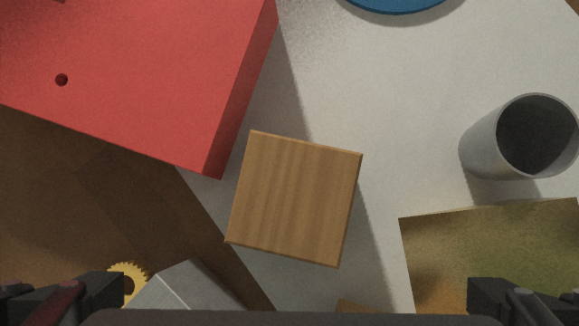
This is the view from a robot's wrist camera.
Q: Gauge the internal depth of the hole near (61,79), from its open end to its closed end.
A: 0.6 centimetres.
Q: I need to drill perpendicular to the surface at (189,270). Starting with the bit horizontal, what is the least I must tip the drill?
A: 0 deg.
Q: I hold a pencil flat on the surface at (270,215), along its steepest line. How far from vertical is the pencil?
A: 90 deg.
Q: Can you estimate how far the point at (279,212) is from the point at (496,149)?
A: 8.9 centimetres.
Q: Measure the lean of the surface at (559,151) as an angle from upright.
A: 1 deg.
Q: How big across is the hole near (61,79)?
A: 0.6 centimetres.
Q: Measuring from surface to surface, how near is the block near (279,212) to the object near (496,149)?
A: 5.1 centimetres.
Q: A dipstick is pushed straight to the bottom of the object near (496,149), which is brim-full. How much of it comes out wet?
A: 4.2 centimetres.
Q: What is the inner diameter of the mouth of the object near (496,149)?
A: 3.2 centimetres.
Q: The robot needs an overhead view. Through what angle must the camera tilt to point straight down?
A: 7 deg.
